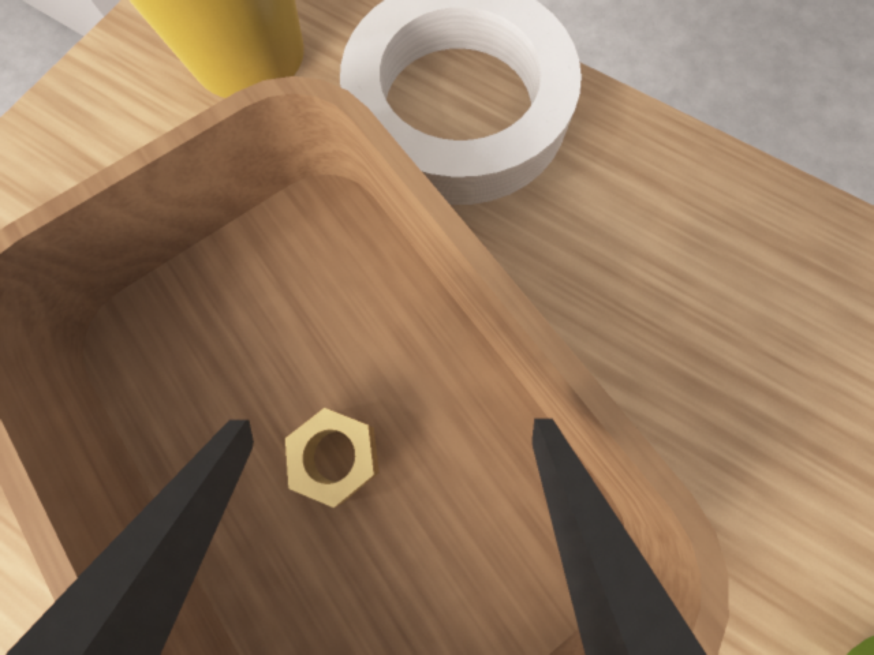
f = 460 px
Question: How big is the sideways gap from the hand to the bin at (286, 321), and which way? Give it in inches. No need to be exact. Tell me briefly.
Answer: Something like 2 in left.

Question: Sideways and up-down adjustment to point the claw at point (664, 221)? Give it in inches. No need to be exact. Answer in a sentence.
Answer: Adjust 5 in right and 2 in up.

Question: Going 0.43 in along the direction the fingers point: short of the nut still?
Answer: yes

